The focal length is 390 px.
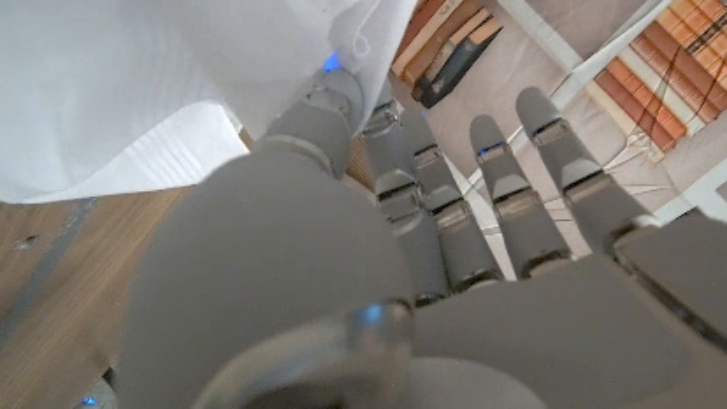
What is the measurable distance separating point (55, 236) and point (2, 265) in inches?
1.32

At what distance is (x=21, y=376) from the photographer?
1.642 ft

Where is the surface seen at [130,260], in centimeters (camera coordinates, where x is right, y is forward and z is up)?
(-25.3, 45.8, -5.5)

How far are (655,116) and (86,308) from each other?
2.098 feet

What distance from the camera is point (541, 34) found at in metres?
0.393

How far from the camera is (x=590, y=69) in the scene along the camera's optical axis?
1.247 ft

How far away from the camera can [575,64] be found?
385 mm

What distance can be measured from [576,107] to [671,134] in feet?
0.301

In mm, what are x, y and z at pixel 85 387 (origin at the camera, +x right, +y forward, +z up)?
(-476, 739, -288)

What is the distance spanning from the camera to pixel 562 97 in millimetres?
396

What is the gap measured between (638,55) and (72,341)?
28.24 inches

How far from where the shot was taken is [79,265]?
15.30 inches

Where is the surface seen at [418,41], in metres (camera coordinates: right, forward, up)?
(0.067, 0.448, 0.178)

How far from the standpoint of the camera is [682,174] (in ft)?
1.195

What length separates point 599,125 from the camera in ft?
1.265

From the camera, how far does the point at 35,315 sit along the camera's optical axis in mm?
404
